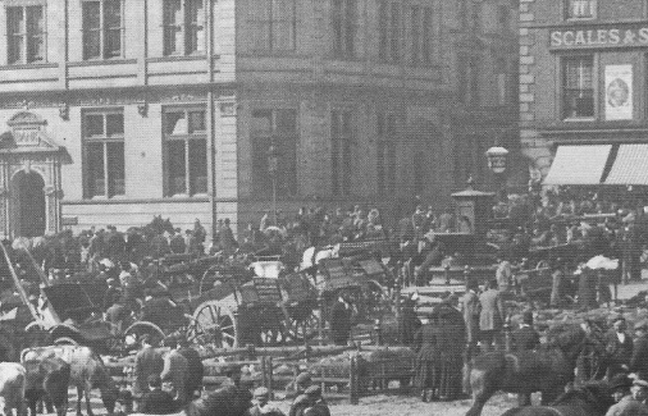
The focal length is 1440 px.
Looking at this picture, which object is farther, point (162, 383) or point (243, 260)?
point (243, 260)

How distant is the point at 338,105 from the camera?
25993 millimetres

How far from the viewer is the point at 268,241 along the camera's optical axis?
1029 inches

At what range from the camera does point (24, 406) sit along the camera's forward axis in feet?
55.1

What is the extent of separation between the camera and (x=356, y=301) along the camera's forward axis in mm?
23328

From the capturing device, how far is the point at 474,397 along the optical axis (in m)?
16.0

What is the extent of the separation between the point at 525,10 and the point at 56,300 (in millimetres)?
10802

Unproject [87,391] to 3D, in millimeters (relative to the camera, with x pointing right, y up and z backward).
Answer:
(-2988, -2316, -18205)

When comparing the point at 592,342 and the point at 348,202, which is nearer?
the point at 592,342

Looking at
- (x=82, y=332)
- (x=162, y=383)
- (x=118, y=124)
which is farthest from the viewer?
(x=118, y=124)

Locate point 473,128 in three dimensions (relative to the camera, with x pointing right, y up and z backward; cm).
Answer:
(253, 135, -2434)

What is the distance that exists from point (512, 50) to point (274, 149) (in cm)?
482

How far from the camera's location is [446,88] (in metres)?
23.6

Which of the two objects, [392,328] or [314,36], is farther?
[314,36]

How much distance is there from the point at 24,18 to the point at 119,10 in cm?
197

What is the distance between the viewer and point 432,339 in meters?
18.7

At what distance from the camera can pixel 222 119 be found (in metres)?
25.5

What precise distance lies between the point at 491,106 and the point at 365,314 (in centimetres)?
455

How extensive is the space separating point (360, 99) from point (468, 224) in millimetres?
2892

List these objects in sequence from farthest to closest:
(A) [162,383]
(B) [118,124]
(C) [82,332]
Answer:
(B) [118,124], (C) [82,332], (A) [162,383]

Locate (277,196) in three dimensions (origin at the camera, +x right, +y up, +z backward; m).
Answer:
(-0.85, 0.21, -26.08)

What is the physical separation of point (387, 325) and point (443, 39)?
18.0 ft

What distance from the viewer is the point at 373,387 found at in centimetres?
1931
